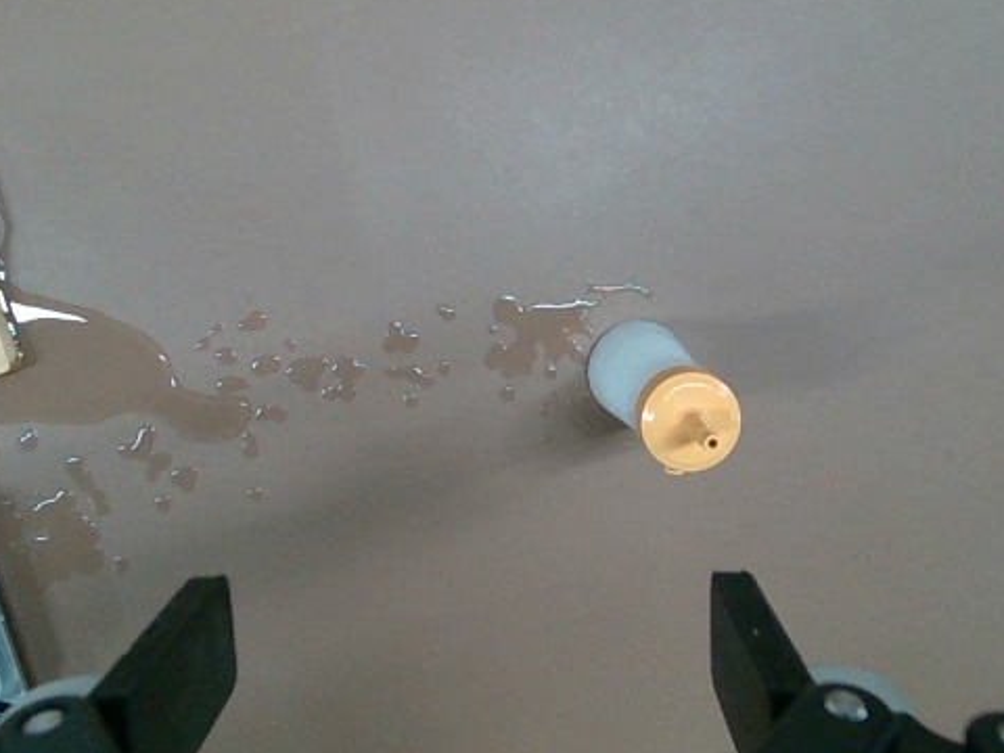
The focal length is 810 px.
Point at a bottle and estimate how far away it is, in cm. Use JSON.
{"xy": [645, 379], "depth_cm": 44.8}
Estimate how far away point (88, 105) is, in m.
0.55
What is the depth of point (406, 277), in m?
0.56
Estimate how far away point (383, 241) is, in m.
0.56
